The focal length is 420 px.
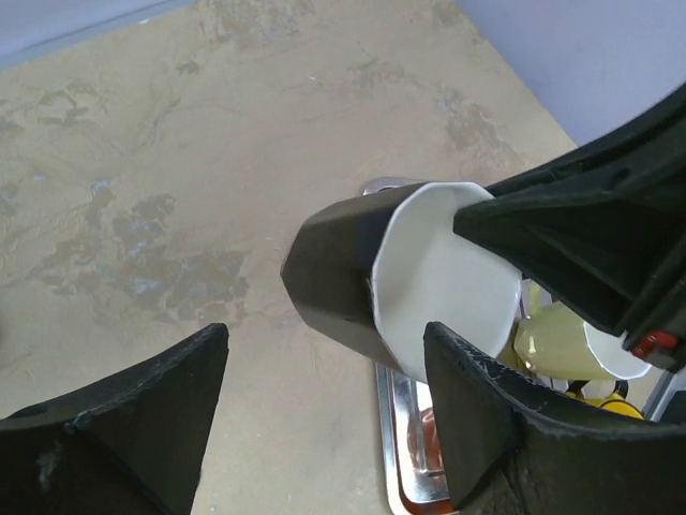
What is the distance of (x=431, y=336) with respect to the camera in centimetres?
13.4

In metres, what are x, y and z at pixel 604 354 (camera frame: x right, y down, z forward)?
(0.243, 0.089, 0.393)

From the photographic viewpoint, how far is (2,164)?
356 mm

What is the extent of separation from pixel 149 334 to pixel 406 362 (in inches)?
10.86

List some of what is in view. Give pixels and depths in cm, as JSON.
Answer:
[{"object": "black cup", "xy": [337, 274], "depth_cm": 16.8}]

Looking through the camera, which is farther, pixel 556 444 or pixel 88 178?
pixel 88 178

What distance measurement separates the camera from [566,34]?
552mm

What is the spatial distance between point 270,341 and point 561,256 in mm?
281

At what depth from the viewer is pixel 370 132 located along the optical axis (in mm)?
491

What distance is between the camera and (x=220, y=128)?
431 mm

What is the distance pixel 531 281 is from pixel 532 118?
28.7 centimetres

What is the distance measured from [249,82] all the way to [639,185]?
43.0 cm

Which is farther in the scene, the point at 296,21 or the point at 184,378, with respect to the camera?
the point at 296,21

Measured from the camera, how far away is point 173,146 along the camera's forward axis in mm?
409

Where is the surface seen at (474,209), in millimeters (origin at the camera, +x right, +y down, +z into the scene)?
(54, -22, 178)

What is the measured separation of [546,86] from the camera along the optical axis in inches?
23.95

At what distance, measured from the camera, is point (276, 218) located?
42.2cm
